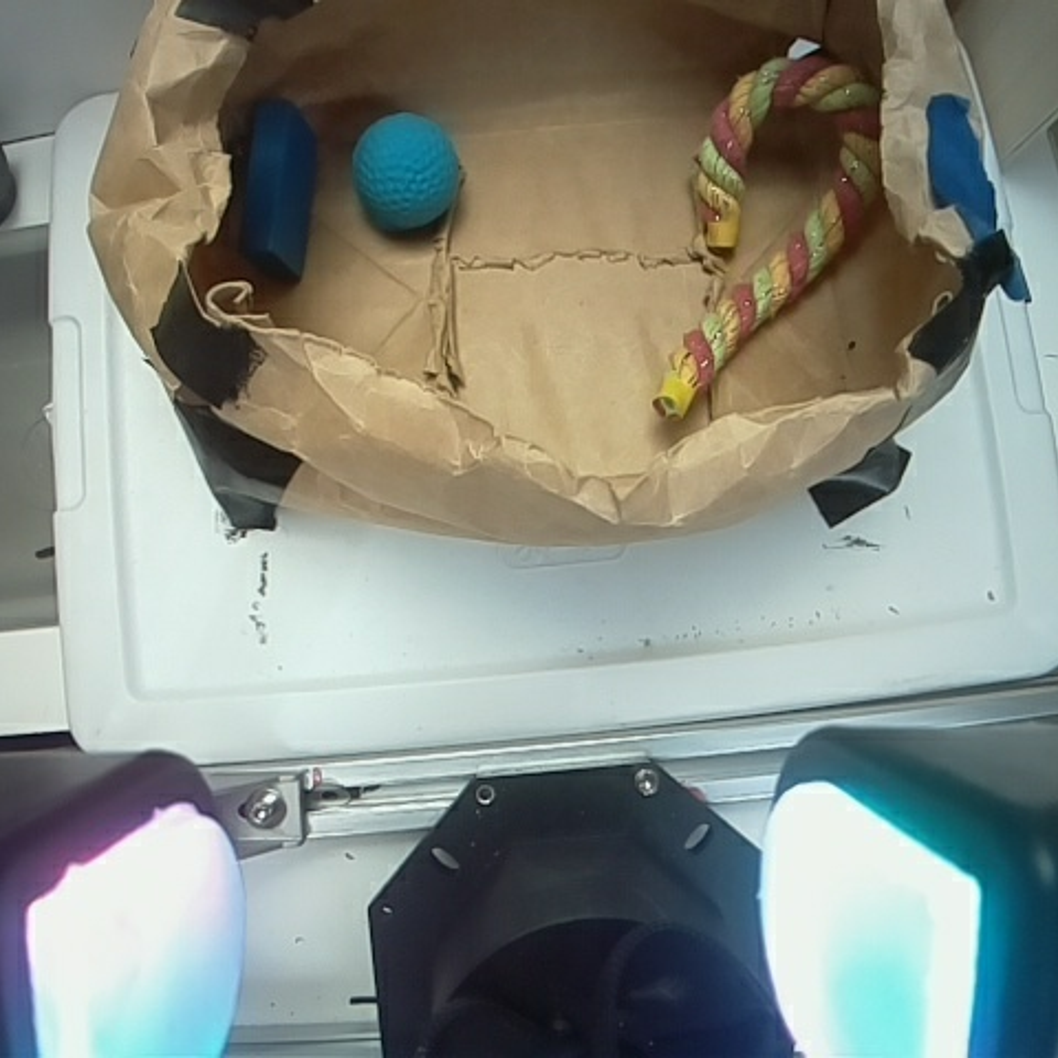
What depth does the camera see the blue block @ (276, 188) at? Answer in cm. roughly 27 centimetres
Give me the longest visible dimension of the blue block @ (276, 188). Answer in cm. roughly 7 centimetres
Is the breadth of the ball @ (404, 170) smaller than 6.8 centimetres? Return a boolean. true
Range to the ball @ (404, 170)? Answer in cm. roughly 26 centimetres
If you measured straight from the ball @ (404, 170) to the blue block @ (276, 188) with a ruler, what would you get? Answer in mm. roughly 50 millimetres
